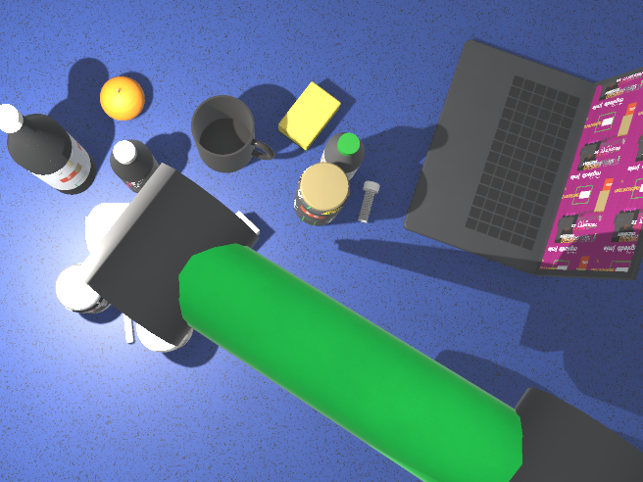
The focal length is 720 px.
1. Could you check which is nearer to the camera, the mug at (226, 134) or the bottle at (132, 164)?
the bottle
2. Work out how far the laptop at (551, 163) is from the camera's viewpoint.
117cm
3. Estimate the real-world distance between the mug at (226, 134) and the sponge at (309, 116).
14cm
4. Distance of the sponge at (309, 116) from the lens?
112cm
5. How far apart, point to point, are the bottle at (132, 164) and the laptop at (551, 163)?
66cm
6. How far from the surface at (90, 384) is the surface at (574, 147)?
85cm
